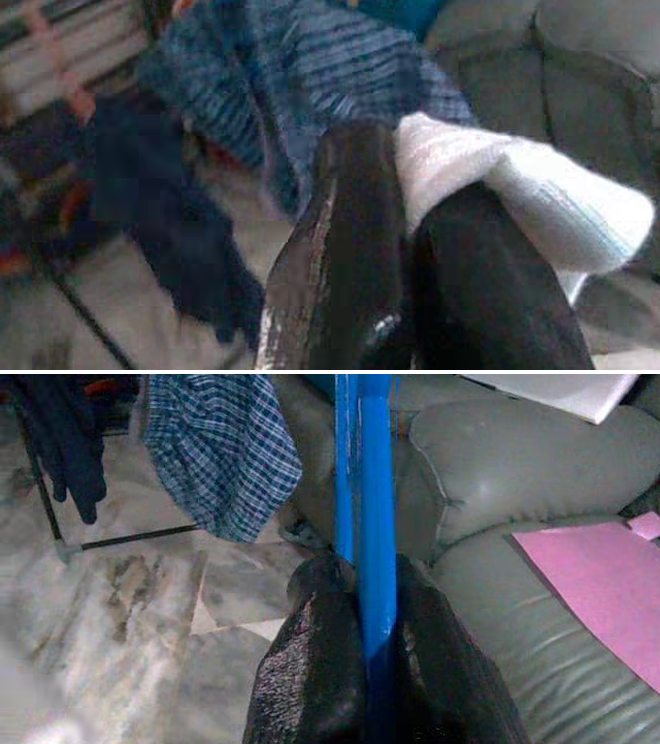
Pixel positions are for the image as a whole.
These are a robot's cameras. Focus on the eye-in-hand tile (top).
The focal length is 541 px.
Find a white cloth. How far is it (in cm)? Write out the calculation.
Location: (512, 186)
Opposite edges: (398, 152), (633, 256)
Size in the image = √((633 − 398)² + (256 − 152)²) = 257 px
Actual size ≈ 3.3 cm
Depth = focal length × actual size ÷ size in the image = 541 × 3.3 ÷ 257 = 6.9 cm
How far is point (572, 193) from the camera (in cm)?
6.7
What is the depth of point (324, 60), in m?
0.566
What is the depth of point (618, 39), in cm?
69.3
